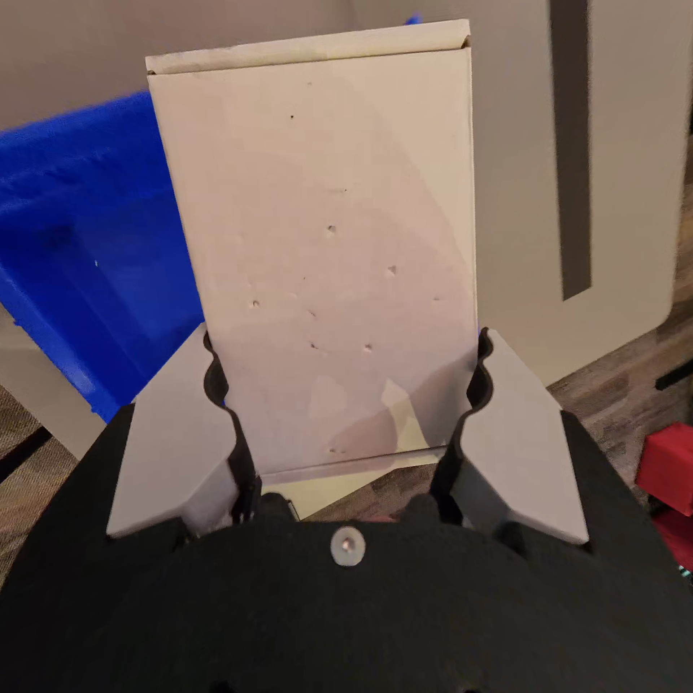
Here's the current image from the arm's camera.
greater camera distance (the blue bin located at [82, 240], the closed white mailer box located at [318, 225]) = blue bin
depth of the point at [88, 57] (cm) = 20
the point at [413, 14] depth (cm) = 24
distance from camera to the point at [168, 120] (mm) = 93
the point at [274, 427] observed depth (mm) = 118
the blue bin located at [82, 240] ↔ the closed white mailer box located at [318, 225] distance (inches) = 9
